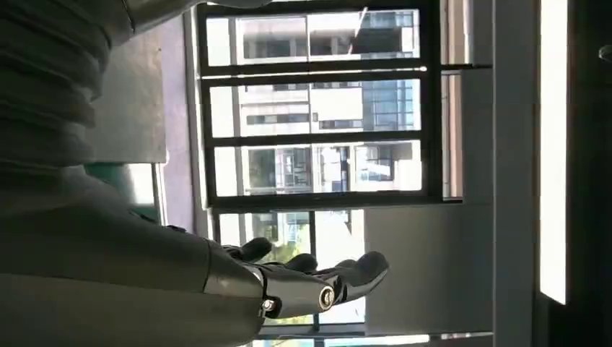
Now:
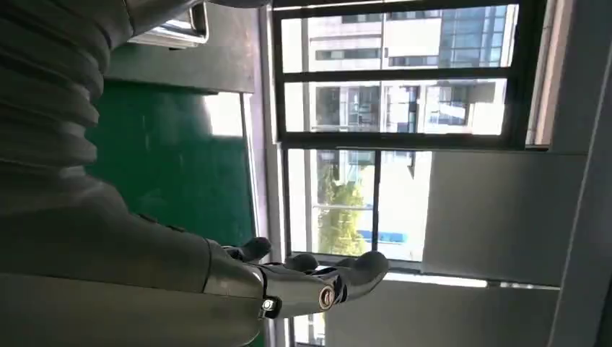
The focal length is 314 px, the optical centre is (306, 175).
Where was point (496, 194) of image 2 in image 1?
[426, 246]
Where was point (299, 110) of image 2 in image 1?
[232, 173]
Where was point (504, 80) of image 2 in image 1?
[418, 141]
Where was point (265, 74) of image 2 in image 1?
[194, 140]
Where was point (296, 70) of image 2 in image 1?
[227, 135]
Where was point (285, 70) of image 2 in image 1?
[215, 135]
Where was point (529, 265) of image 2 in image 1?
[464, 313]
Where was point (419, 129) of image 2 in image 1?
[352, 186]
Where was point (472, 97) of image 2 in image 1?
[395, 155]
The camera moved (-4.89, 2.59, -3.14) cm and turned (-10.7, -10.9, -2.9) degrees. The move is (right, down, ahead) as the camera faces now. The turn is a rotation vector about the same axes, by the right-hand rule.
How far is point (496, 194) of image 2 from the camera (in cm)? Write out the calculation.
In image 1: (426, 246)
Lens distortion: small
Corrected for the turn = (426, 246) rotated by (10.7, 10.9, 2.9) degrees = (494, 198)
Disparity in y = 198 - 194 = 4 px, too small to triangulate
Depth by eye ≈ 227.7 cm
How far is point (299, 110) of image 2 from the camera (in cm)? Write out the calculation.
In image 1: (232, 173)
Lens distortion: small
Corrected for the turn = (232, 173) rotated by (10.7, 10.9, 2.9) degrees = (294, 112)
Disparity in x = 294 - 299 = -5 px, too small to triangulate
Depth by eye ≈ 248.2 cm
